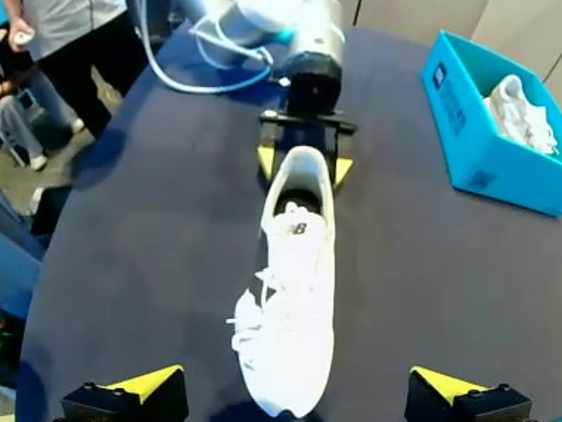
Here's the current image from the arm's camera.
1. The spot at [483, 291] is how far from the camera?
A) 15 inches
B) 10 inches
A) 15 inches
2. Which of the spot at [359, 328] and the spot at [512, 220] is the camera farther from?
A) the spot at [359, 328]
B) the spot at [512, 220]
B) the spot at [512, 220]
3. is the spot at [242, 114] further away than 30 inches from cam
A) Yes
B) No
B) No
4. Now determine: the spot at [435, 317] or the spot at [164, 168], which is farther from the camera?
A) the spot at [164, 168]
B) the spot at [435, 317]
A) the spot at [164, 168]
